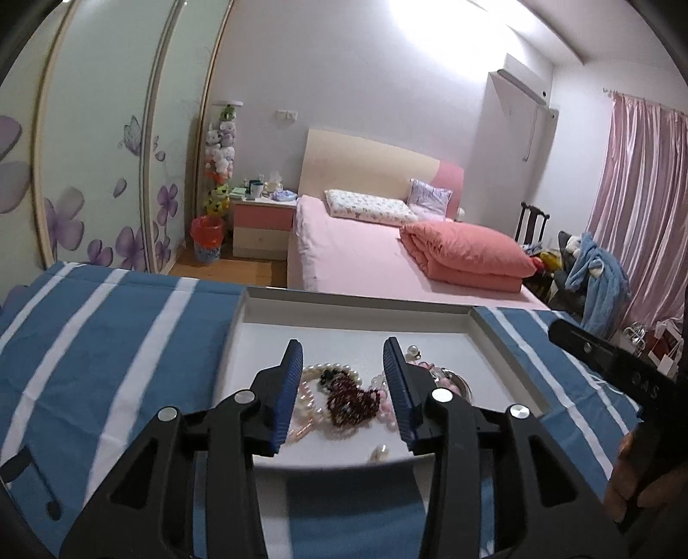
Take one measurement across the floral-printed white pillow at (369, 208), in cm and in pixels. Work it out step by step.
Physical size ≈ 65.5 cm
Opposite edges: (327, 202), (416, 215)
Apparent size = √((416 - 327)² + (215 - 202)²) = 90 px
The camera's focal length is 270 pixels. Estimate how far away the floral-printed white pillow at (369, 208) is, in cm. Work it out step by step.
Depth = focal length × physical size / apparent size = 270 × 65.5 / 90 = 196.5 cm
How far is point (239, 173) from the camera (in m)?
1.907
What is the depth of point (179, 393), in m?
0.186
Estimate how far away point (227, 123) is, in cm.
153.4
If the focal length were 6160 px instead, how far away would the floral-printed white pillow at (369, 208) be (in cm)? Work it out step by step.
Depth = focal length × physical size / apparent size = 6160 × 65.5 / 90 = 4483.1 cm
